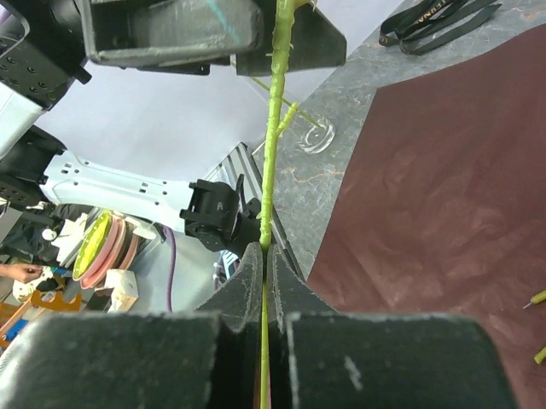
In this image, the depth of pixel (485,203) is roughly 34 cm.
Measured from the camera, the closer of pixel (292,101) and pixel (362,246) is pixel (362,246).
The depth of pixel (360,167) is 48 cm.
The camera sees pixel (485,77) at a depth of 42 cm.
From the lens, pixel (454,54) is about 47 cm away.
